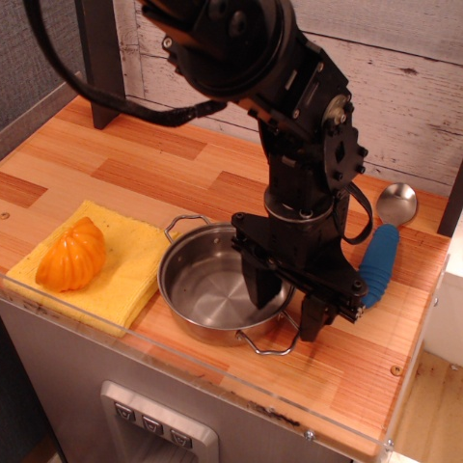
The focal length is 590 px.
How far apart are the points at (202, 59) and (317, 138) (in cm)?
8.3
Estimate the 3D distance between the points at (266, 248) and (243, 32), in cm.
18.8
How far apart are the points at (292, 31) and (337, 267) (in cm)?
18.0
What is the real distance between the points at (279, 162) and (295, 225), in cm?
3.7
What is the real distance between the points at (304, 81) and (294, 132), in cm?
2.4
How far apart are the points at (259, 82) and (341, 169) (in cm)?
10.9
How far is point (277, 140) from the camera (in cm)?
32.8
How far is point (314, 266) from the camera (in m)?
0.359
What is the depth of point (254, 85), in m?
0.217
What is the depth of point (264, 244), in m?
0.374
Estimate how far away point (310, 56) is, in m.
0.259
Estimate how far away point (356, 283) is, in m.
0.349
